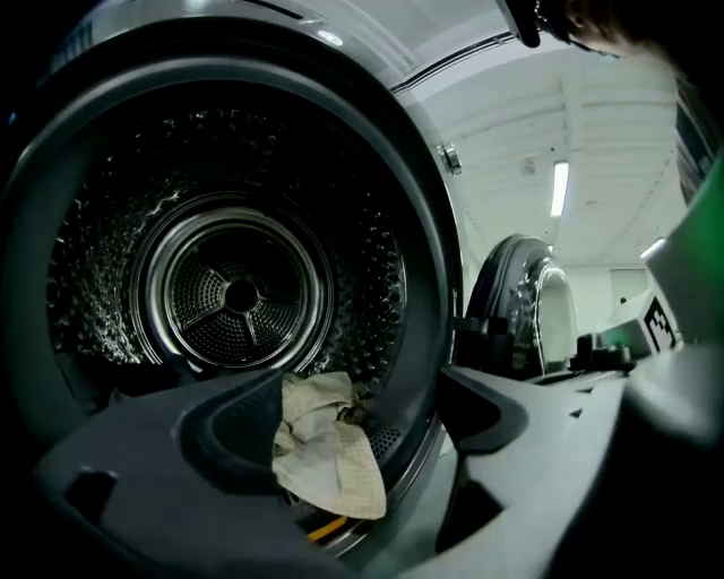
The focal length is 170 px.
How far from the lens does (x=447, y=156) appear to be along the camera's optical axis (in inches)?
9.17

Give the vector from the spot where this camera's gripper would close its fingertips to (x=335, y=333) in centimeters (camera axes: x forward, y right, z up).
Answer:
(47.1, -11.7, -10.6)

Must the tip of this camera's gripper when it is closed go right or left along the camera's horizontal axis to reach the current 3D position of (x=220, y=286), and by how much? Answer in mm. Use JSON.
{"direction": "left", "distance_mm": 426}

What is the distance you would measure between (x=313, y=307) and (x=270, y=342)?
0.185 metres

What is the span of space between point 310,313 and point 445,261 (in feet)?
1.606

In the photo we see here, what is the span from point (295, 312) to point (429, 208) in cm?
51.6

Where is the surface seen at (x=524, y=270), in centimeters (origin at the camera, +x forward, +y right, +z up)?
(19.9, 23.5, 2.5)

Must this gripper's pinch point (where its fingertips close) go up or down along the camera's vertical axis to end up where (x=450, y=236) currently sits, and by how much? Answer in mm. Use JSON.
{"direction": "up", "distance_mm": 121}

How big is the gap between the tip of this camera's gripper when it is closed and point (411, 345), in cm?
13.8

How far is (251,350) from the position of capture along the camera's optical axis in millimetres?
454

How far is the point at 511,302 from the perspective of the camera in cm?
19.0

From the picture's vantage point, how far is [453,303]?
0.214 metres

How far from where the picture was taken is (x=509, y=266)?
0.674 ft

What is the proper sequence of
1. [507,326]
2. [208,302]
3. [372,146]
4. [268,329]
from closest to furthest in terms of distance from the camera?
[372,146]
[507,326]
[208,302]
[268,329]

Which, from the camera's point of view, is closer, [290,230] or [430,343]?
[430,343]

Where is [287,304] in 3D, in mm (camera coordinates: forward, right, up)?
(534, -261, -56)

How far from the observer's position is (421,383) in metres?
0.208

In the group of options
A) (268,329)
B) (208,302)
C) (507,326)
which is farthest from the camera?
(268,329)

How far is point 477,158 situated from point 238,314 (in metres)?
2.948

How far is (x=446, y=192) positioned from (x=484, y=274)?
0.436 ft

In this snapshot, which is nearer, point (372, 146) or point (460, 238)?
point (372, 146)

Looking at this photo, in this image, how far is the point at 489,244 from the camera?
395.4cm

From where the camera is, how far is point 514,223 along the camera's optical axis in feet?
9.182

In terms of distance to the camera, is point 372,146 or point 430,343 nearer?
point 372,146

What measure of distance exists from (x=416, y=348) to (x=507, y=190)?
3352mm

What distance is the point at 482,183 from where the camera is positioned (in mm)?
2141

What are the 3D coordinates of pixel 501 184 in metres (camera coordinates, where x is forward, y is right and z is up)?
(2.023, 2.134, 1.632)
